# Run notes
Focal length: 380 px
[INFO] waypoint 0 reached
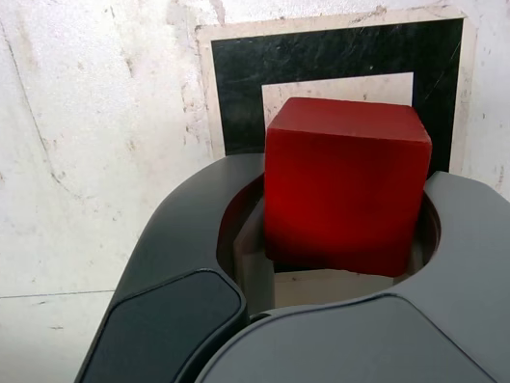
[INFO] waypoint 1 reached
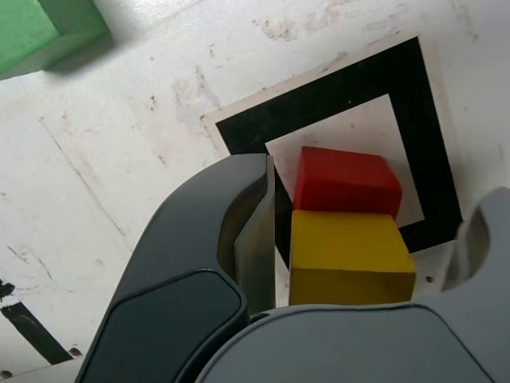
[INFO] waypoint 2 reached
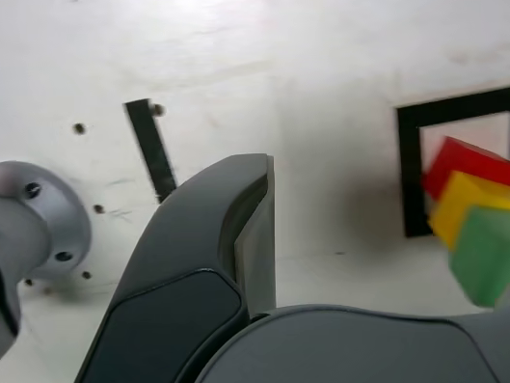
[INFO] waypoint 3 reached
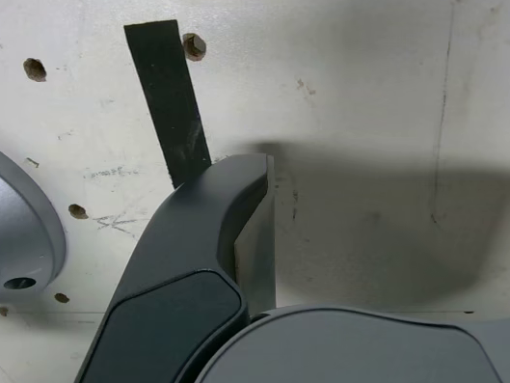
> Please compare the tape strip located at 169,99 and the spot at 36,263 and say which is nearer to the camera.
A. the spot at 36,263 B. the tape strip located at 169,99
B
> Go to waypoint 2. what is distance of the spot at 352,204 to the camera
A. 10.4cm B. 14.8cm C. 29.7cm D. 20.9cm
C
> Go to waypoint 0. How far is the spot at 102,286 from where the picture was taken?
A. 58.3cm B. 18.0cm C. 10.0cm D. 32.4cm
B
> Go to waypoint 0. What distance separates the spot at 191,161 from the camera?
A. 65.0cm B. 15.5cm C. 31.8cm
B
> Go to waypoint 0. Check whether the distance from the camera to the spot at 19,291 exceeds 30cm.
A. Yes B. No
B
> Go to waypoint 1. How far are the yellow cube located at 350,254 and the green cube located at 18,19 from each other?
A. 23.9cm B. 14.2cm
B
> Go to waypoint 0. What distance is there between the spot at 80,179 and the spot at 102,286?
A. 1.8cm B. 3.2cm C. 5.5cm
C
